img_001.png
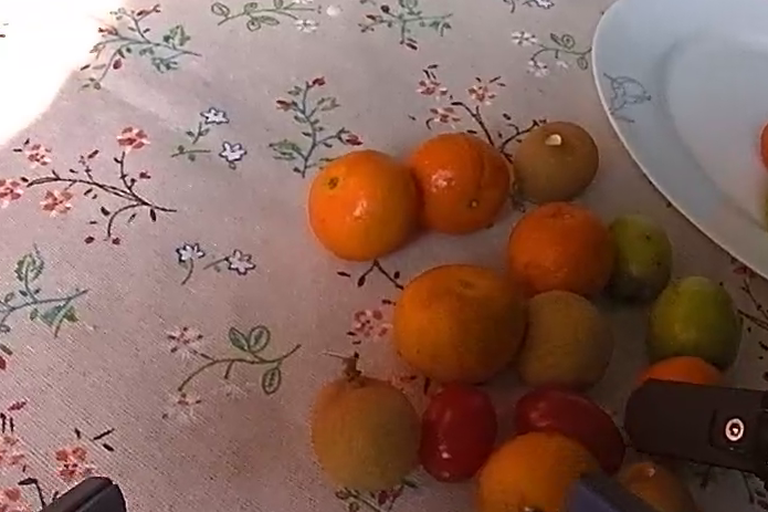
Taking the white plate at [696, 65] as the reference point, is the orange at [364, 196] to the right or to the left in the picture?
left
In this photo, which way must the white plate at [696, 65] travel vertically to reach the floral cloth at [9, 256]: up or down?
down
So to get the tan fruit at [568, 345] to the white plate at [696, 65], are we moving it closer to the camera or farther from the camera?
farther
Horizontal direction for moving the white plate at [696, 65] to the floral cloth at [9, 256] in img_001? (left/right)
left
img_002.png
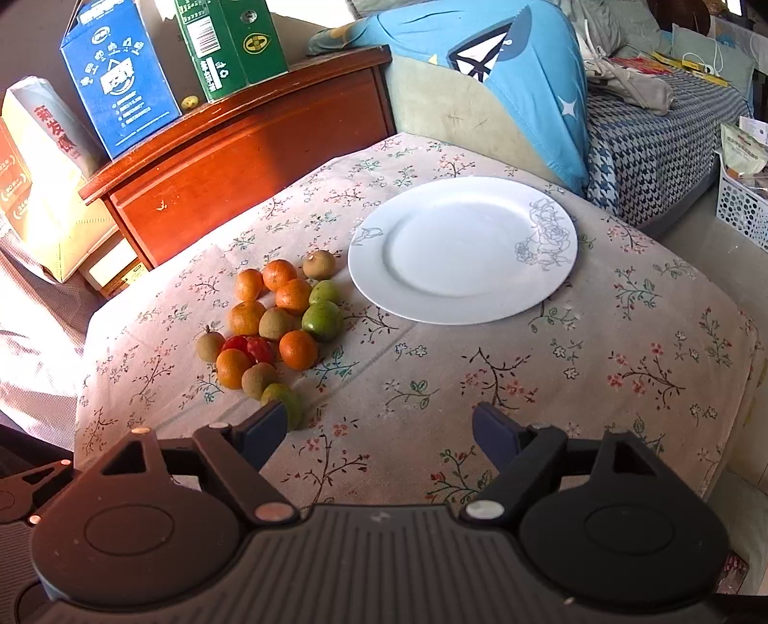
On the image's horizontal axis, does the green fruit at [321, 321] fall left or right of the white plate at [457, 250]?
left
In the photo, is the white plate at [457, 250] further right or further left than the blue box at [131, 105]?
right
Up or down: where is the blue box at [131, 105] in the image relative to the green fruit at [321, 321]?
up
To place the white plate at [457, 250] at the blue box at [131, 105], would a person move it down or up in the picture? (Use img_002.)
up
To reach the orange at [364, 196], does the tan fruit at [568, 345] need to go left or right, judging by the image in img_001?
left
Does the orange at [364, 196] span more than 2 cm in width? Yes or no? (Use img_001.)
yes
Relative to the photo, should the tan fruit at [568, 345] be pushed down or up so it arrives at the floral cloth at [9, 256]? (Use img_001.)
up
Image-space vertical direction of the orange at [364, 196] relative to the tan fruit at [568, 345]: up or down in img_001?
up
